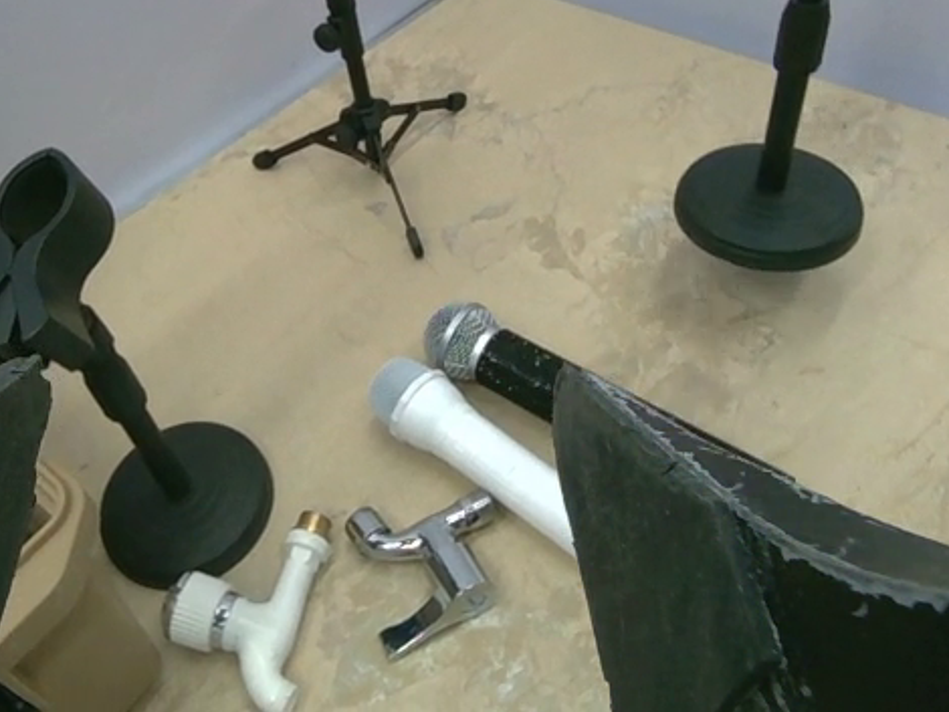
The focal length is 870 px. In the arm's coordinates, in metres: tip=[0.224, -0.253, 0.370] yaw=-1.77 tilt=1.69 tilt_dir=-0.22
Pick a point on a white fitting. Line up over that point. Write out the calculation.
White fitting: at (213, 622)
Where the gripper would land: below the picture
Gap right in the picture ≈ -0.130 m
Gap up in the picture ≈ 0.114 m
Picture right, in the arm's axes = (cos(yaw), sin(yaw)) = (cos(-1.77), sin(-1.77)) = (-0.198, -0.980)
Picture up, in the arm's axes = (-sin(yaw), cos(yaw)) = (0.980, -0.198)
Move = gap right × picture right + gap up × picture up = -0.130 × (-0.198, -0.980) + 0.114 × (0.980, -0.198) = (0.137, 0.105) m
New position = tip + move = (0.224, -0.253) + (0.137, 0.105) = (0.361, -0.148) m
Distance to move = √(0.137² + 0.105²) = 0.173 m
Lined up before moving (within 0.02 m)? 0.173 ≥ 0.02, so no
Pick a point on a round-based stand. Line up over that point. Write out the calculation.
Round-based stand: at (772, 232)
Where the gripper would land: below the picture
Gap right in the picture ≈ 0.211 m
Gap up in the picture ≈ 0.293 m
Picture right, in the arm's axes = (cos(yaw), sin(yaw)) = (cos(-1.77), sin(-1.77)) = (-0.198, -0.980)
Picture up, in the arm's axes = (-sin(yaw), cos(yaw)) = (0.980, -0.198)
Move = gap right × picture right + gap up × picture up = 0.211 × (-0.198, -0.980) + 0.293 × (0.980, -0.198) = (0.245, -0.265) m
New position = tip + move = (0.224, -0.253) + (0.245, -0.265) = (0.469, -0.518) m
Distance to move = √(0.245² + (-0.265)²) = 0.361 m
Lined up before moving (within 0.02 m)? 0.361 ≥ 0.02, so no
